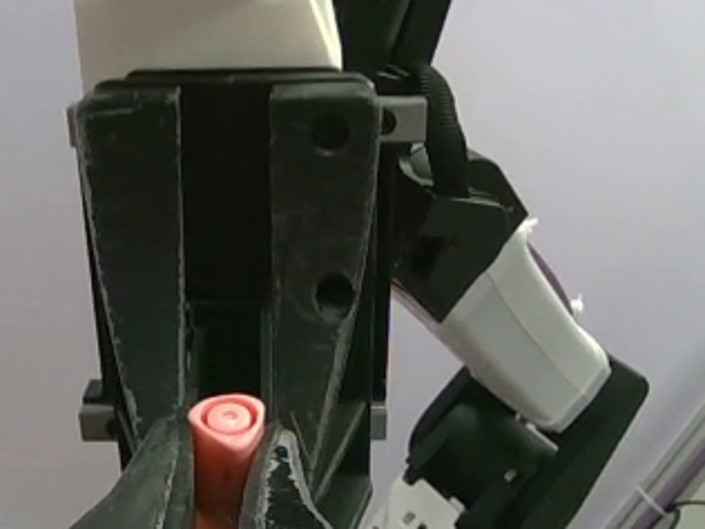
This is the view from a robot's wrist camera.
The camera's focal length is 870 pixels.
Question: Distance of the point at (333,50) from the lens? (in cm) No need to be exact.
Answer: 20 cm.

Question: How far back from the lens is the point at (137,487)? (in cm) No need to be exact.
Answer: 11 cm.

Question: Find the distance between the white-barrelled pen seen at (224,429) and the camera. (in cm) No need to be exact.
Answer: 13 cm.

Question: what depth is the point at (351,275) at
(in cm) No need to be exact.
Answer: 18 cm.

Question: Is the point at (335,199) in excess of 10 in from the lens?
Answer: No.

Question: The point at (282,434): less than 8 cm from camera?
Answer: No.

